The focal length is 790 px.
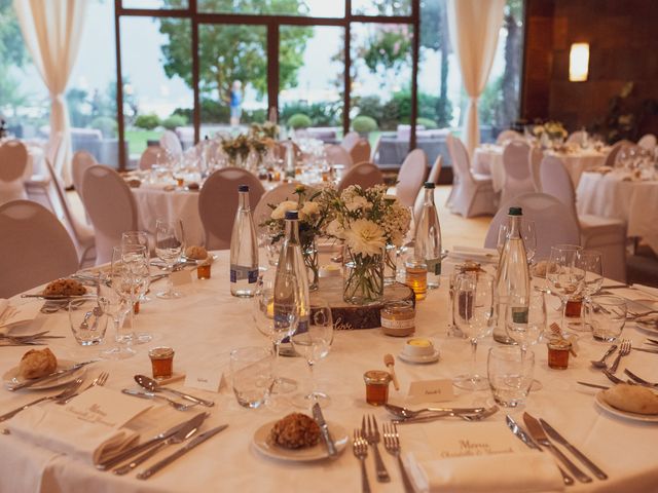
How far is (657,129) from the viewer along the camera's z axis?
35.1 ft

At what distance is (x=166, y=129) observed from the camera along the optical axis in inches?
452

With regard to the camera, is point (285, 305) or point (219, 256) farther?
point (219, 256)

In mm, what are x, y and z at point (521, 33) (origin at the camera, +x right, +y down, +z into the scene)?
(3001, -3321, 12297)

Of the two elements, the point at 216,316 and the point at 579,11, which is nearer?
the point at 216,316

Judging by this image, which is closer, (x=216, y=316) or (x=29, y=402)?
(x=29, y=402)

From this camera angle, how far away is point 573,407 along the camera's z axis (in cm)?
175

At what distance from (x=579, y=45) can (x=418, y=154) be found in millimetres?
5931

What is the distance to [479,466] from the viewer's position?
1398 mm

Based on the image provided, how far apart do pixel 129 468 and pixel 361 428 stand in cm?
47

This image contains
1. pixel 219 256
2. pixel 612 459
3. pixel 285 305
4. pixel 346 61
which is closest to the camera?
pixel 612 459

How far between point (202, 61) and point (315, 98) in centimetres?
177

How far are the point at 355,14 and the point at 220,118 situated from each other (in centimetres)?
253

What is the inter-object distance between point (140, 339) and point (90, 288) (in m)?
0.56

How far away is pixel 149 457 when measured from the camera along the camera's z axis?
1.50 meters

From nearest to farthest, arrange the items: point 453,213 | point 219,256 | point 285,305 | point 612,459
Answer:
point 612,459
point 285,305
point 219,256
point 453,213

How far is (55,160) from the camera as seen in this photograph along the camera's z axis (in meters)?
9.58

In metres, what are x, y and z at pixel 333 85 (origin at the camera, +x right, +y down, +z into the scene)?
(0.07, -2.43, 11.91)

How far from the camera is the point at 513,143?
28.8ft

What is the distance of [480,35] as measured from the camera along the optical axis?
11883mm

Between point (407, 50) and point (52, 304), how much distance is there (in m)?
10.3

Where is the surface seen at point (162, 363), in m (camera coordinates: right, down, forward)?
(-0.40, 0.28, 1.88)

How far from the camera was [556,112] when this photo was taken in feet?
40.2
